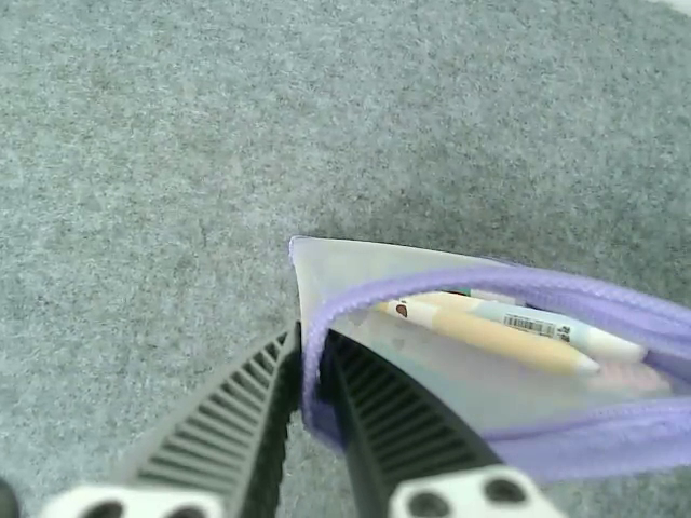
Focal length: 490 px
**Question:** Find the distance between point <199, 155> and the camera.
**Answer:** ~31.0 centimeters.

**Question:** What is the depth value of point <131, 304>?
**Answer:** ~28.9 centimeters.

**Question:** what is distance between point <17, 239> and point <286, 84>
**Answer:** ~18.9 centimeters.

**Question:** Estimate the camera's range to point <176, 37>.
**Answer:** ~32.0 centimeters.

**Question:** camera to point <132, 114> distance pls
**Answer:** ~30.7 centimeters.

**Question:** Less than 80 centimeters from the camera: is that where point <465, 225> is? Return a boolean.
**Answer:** True

